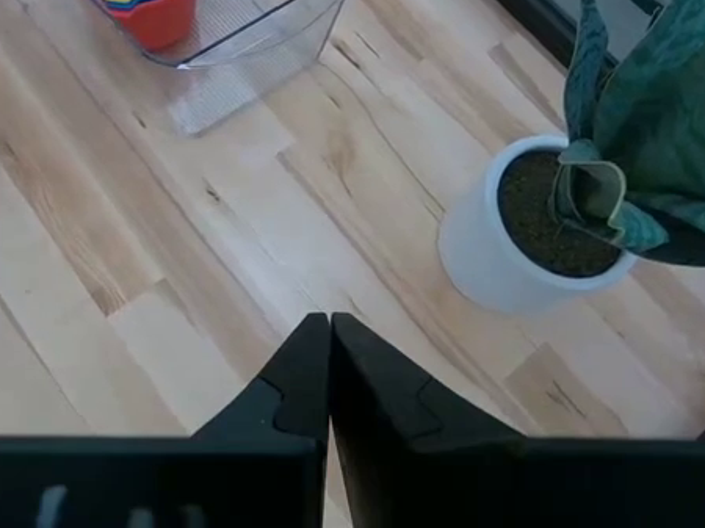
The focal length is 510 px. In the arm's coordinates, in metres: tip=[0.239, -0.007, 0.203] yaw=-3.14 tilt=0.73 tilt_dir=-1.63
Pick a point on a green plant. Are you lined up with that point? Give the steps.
Green plant: at (665, 185)
Where the gripper would land if lowered vertically: (280, 407)
Offset right in the picture ≈ 0.152 m
Offset up in the picture ≈ 0.080 m
Picture right, in the arm's axes = (cos(yaw), sin(yaw)) = (cos(-3.14), sin(-3.14)) = (-1.000, -0.002)
Picture up, in the arm's axes = (-sin(yaw), cos(yaw)) = (0.002, -1.000)
Move = offset right × picture right + offset up × picture up = 0.152 × (-1.000, -0.002) + 0.080 × (0.002, -1.000) = (-0.152, -0.080) m
Target = tip + move = (0.239, -0.007) + (-0.152, -0.080) = (0.087, -0.087) m
Distance to move = √((-0.152)² + (-0.080)²) = 0.172 m
Lined up (within 0.02 m)? 0.172 ≥ 0.02, so no
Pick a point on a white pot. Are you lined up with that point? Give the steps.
White pot: at (498, 278)
Where the gripper would land if lowered vertically: (280, 407)
Offset right in the picture ≈ 0.126 m
Offset up in the picture ≈ 0.072 m
Picture right, in the arm's axes = (cos(yaw), sin(yaw)) = (cos(-3.14), sin(-3.14)) = (-1.000, -0.002)
Picture up, in the arm's axes = (-sin(yaw), cos(yaw)) = (0.002, -1.000)
Move = offset right × picture right + offset up × picture up = 0.126 × (-1.000, -0.002) + 0.072 × (0.002, -1.000) = (-0.126, -0.072) m
Target = tip + move = (0.239, -0.007) + (-0.126, -0.072) = (0.113, -0.079) m
Distance to move = √((-0.126)² + (-0.072)²) = 0.145 m
Lined up (within 0.02 m)? 0.145 ≥ 0.02, so no
